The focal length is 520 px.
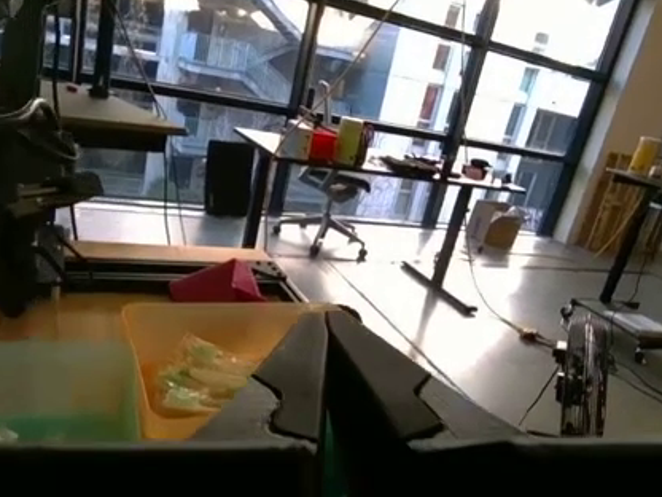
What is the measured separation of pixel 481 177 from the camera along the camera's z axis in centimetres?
308.9

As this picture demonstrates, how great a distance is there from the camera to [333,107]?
3851mm

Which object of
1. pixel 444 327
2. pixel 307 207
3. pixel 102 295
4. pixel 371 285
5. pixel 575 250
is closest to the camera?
pixel 102 295

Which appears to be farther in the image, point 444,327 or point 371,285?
point 371,285

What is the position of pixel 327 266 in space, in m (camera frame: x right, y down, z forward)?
(-0.033, 0.119, 3.400)

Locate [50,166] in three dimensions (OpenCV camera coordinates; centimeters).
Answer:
(-20.7, -6.0, 35.9)

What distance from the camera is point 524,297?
365.9cm

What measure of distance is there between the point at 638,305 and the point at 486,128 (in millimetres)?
1817

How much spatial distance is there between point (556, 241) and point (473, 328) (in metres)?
2.897

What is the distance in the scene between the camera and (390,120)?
409.0 cm

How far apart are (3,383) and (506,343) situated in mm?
2834

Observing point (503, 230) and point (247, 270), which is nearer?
point (247, 270)

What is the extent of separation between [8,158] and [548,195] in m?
5.305

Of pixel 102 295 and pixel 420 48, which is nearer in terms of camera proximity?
pixel 102 295

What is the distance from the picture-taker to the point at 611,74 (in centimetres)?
469.0

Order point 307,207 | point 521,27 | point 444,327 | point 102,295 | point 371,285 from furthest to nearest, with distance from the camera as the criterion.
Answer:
1. point 521,27
2. point 307,207
3. point 371,285
4. point 444,327
5. point 102,295

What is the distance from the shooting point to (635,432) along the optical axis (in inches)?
92.48

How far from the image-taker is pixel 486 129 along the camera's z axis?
4554 mm

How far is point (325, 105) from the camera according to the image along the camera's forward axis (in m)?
3.581

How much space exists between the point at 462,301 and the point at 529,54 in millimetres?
2371

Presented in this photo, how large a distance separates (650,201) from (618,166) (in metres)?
1.664

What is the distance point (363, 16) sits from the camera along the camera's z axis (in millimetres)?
3684

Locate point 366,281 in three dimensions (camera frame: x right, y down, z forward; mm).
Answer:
(219, 206, 3311)
